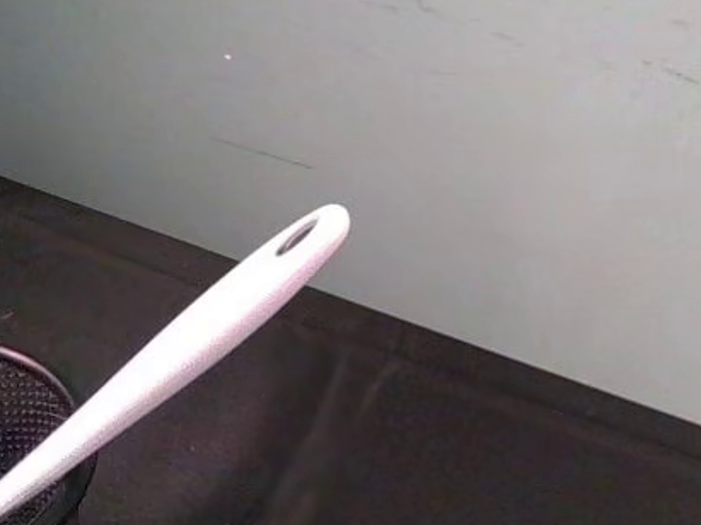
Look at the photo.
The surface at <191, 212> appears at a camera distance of 32.1 in.
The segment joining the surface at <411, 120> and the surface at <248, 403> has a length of 16.7 in.
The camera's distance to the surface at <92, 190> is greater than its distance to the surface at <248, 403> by 20.4 in.
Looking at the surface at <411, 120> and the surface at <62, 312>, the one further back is the surface at <411, 120>.
